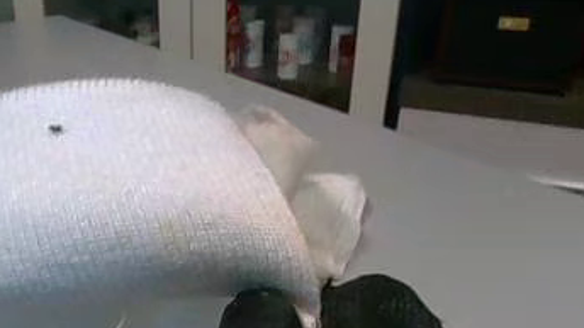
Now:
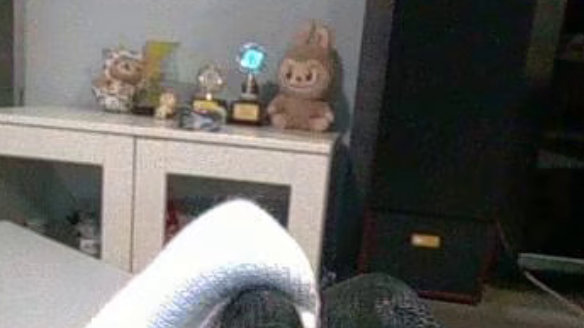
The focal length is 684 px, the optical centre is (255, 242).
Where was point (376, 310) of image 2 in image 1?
on the gripper
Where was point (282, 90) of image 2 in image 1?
out of view
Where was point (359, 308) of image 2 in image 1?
on the gripper
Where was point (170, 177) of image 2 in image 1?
out of view
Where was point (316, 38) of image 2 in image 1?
out of view
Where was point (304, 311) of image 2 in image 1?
on the gripper
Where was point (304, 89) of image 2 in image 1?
out of view
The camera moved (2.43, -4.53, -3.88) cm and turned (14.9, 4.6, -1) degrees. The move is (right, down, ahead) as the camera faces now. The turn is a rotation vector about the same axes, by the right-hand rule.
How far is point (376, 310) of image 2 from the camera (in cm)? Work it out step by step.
In image 1: it moves with the camera, so can't triangulate
Estimated depth ≈ 8.6 cm
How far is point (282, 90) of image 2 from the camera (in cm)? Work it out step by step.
In image 1: out of view, so can't triangulate
Estimated depth ≈ 145.1 cm
